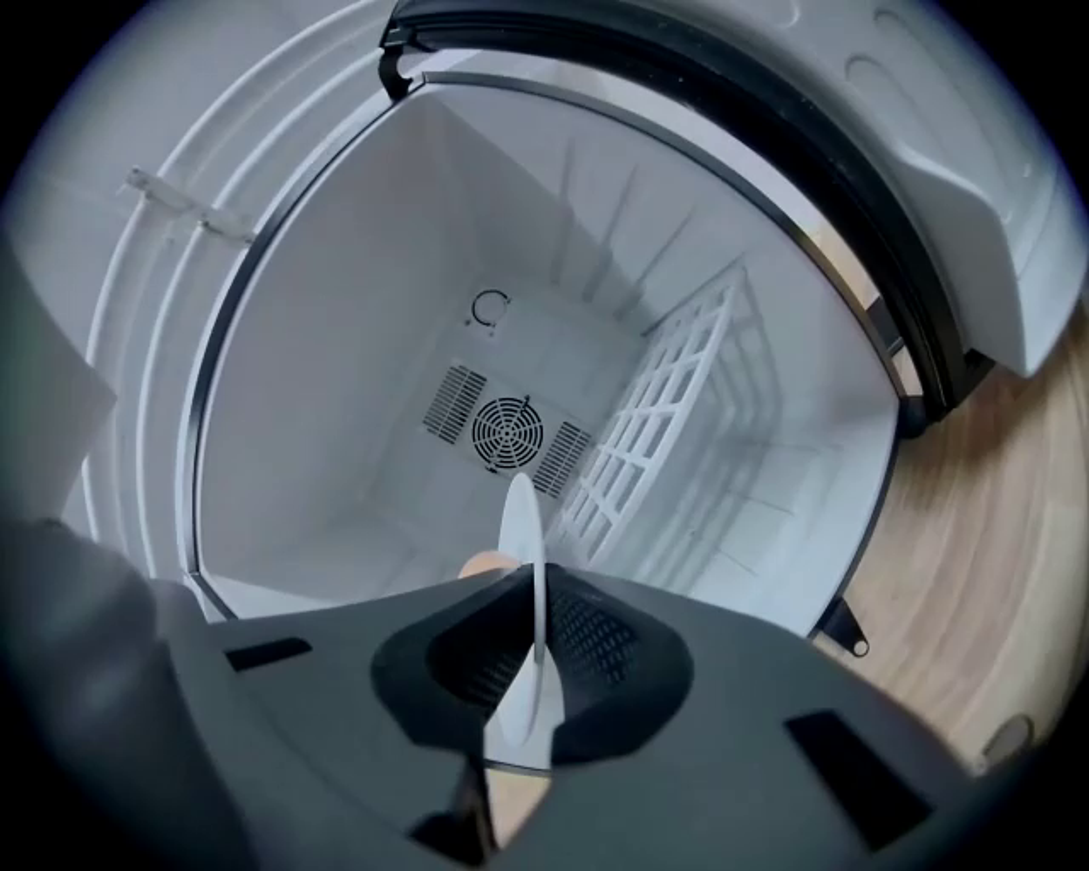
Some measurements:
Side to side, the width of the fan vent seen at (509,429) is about 8 cm.
